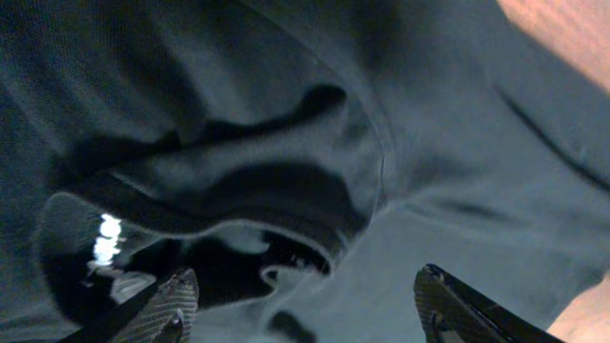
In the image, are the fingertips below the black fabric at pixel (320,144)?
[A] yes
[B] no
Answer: [A] yes
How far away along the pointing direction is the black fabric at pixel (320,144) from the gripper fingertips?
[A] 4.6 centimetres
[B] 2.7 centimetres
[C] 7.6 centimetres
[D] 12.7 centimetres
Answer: [C] 7.6 centimetres
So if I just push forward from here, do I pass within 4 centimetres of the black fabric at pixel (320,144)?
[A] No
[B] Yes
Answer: [B] Yes
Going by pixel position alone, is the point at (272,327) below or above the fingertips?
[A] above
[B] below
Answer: [B] below
